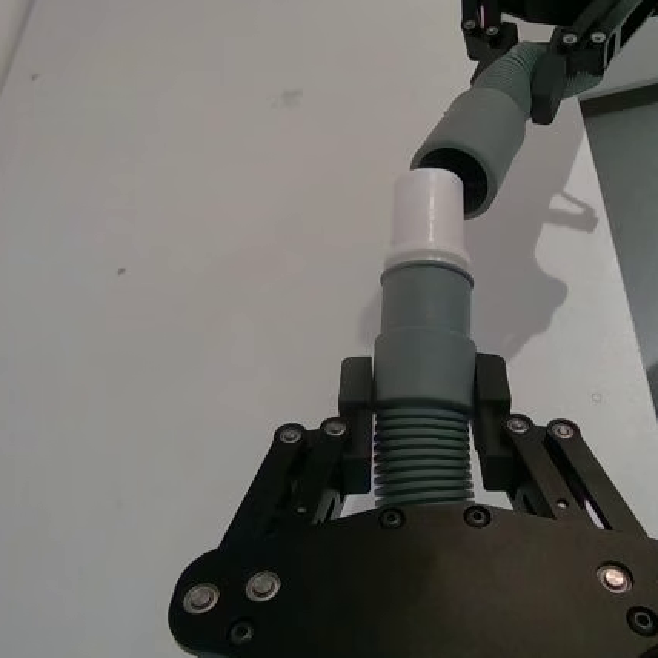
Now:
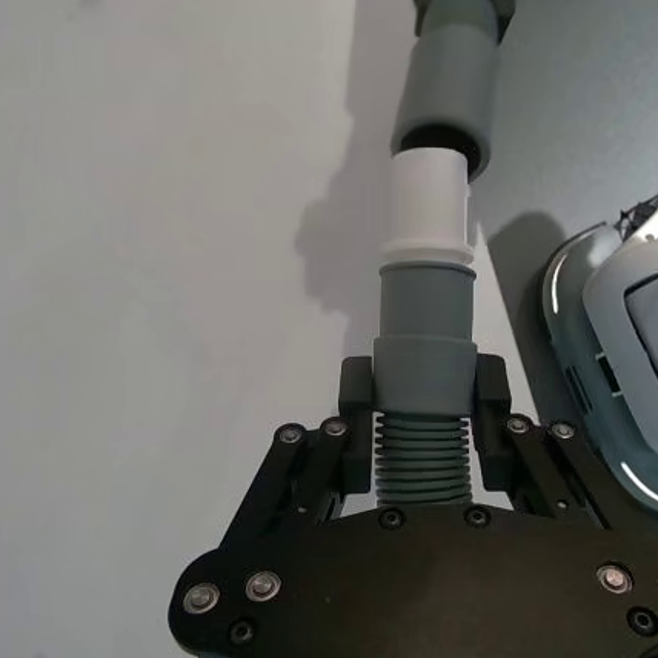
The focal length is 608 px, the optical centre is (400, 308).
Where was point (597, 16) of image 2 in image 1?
out of view
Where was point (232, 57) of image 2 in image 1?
[403, 146]
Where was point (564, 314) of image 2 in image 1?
out of view
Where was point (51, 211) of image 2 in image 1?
[230, 267]
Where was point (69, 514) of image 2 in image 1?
[197, 544]
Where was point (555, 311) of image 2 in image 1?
out of view
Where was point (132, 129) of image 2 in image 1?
[308, 203]
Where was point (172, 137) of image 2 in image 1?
[341, 212]
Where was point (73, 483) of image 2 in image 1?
[205, 515]
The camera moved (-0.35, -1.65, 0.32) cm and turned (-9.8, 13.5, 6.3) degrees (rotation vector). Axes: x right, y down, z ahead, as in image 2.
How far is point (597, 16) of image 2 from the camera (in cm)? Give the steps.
Match in image 1: out of view, so can't triangulate
Depth by eye: about 119.8 cm
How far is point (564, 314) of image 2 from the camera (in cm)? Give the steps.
Match in image 1: out of view, so can't triangulate
Depth by eye: about 94.6 cm
